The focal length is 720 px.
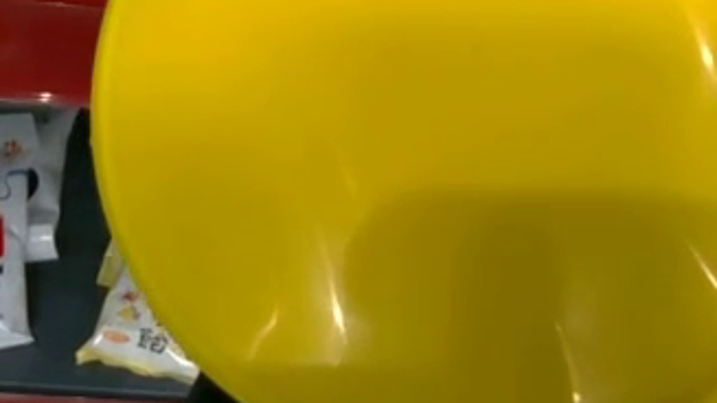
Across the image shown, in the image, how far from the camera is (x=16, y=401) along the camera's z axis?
1.909ft

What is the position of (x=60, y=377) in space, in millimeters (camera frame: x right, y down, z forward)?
(-244, 145, 586)

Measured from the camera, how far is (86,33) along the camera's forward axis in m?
0.236

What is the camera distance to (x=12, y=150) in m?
0.645

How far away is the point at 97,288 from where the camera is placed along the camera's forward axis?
62.9 cm

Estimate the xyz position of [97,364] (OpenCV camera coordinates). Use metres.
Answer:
(-0.215, 0.136, 0.592)

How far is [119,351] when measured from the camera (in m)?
0.584

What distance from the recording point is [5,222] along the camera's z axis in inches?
24.05

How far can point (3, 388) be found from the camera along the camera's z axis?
58.1 centimetres

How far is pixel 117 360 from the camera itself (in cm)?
58.3

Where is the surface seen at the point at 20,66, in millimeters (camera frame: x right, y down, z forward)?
(-110, -44, 237)

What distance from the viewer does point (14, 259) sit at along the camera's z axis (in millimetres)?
605
